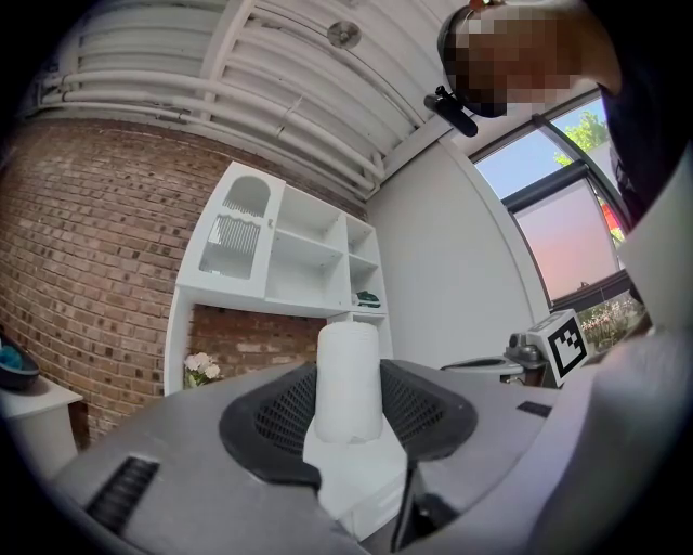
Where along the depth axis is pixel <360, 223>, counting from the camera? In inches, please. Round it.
45 inches
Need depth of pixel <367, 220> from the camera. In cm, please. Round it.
183 centimetres
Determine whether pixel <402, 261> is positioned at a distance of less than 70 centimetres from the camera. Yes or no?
No
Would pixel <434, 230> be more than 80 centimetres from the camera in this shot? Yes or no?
Yes
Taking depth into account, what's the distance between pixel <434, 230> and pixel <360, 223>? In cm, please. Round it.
59 centimetres
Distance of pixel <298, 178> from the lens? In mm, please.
1375 millimetres
